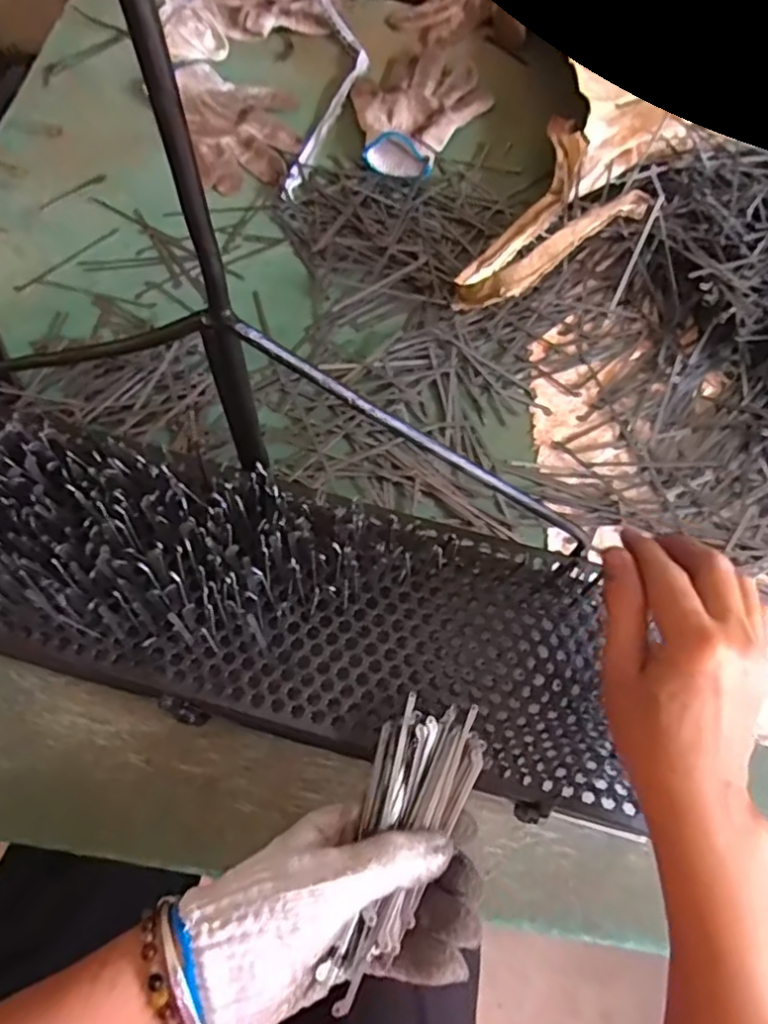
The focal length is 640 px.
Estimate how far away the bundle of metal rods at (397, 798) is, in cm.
32.4
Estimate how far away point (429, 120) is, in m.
0.643
